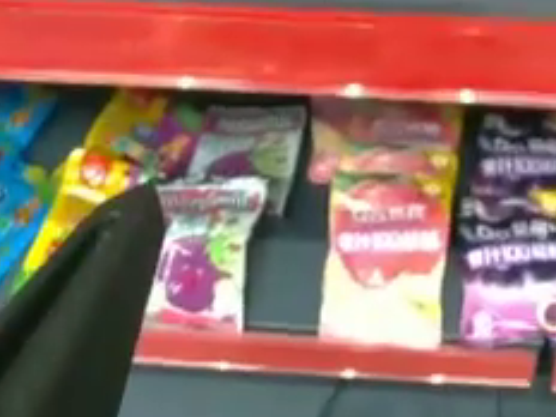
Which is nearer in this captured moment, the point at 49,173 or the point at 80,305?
the point at 80,305

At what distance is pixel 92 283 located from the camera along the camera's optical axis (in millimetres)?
108

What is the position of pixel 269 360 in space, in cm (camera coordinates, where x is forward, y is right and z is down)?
(75.7, -0.6, 14.6)

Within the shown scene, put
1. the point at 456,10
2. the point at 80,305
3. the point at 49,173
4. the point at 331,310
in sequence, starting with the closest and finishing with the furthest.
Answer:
the point at 80,305
the point at 456,10
the point at 331,310
the point at 49,173

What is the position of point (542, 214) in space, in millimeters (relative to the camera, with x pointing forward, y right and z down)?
(735, 256, 6)

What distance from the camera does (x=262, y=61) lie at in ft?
1.261

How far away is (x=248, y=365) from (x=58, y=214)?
24.8 cm

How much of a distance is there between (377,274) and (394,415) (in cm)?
42.1

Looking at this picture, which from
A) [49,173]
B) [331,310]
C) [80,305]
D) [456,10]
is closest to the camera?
[80,305]

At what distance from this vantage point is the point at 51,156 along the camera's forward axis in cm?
90.1

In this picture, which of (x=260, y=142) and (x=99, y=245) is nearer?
(x=99, y=245)

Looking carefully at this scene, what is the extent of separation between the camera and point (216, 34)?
38.3cm

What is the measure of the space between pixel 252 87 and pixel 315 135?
437 mm

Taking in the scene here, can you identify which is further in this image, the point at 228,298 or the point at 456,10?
the point at 228,298

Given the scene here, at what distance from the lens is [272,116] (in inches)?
33.48

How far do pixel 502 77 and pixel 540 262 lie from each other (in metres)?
0.391

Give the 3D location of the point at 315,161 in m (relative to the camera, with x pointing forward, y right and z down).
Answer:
(0.807, 0.040, -0.046)

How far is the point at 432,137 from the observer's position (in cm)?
78.7

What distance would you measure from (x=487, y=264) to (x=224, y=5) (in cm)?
43.4

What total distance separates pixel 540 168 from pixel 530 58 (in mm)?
429

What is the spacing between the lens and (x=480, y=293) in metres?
0.708

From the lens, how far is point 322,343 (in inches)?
28.63

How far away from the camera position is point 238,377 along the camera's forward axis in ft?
3.703
